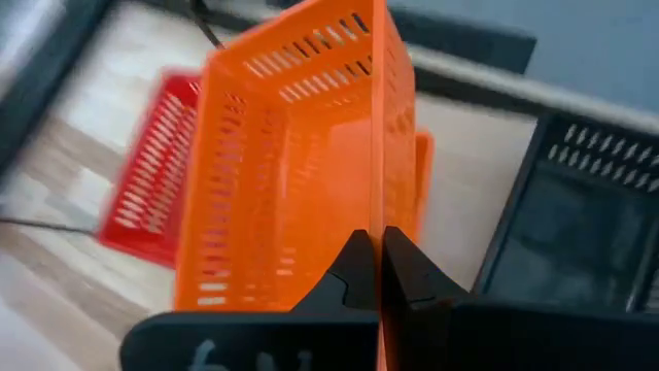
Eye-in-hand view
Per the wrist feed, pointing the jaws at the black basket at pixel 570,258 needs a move down.
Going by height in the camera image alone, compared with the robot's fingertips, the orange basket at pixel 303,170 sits higher.
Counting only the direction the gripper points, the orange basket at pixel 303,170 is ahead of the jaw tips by 95 mm.
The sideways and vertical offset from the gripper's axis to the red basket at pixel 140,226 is 173 mm to the left and 71 mm down.
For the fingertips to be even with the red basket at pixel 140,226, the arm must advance 152 mm.
